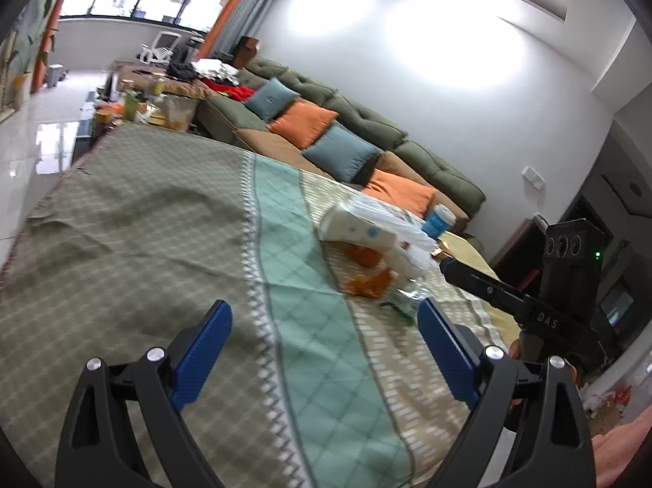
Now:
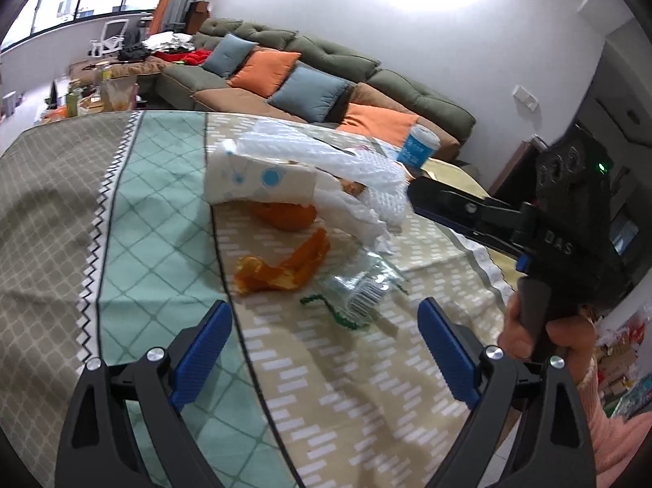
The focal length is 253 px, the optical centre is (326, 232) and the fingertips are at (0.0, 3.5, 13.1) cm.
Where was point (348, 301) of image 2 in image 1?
[410, 307]
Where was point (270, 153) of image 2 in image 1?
[370, 217]
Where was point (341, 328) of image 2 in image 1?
[400, 323]
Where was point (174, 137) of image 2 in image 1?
[282, 184]
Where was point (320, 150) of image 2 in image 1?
[398, 222]
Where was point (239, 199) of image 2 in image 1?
[347, 241]
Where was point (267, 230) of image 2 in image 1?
[354, 263]
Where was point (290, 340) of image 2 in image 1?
[377, 323]
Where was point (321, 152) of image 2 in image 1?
[400, 223]
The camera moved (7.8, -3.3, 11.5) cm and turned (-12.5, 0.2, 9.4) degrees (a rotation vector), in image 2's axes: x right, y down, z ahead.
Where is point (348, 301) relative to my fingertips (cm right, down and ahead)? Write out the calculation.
Same point in image 1: (410, 307)
Lens distortion: too large to triangulate
Depth by eye ≈ 13.6 cm
Right of the camera ≈ 1.2 cm
Down from the camera ≈ 3.9 cm
From the fingertips = (right, down, depth) - fingertips = (1.2, 3.9, 13.6) - (0.0, 3.5, 13.1) = (1.2, 0.4, 0.5) cm
Between the fingers? yes
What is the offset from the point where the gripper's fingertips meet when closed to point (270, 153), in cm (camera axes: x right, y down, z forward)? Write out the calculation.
Same point in image 1: (370, 217)
Lens distortion: small
Without the rotation = (370, 217) rotated by (12.5, -0.2, -9.4) degrees = (363, 153)
Disparity in x = 363 - 270 = 93 px
Pixels from centre = 363 - 326 = 37 px
Depth = (focal length * move right - pixels from centre * move ahead) / disparity = (253 * 7.8 - 37 * 11.5) / 93 = (1973.4 - 425.5) / 93 = 1547.9 / 93 = 16.6 cm
Right of the camera ≈ -3.9 cm
Down from the camera ≈ -5.5 cm
From the fingertips = (right, down, depth) - fingertips = (-3.9, -5.5, 16.6) - (0.0, 3.5, 13.1) = (-3.9, -9.0, 3.5) cm
Between the fingers? no
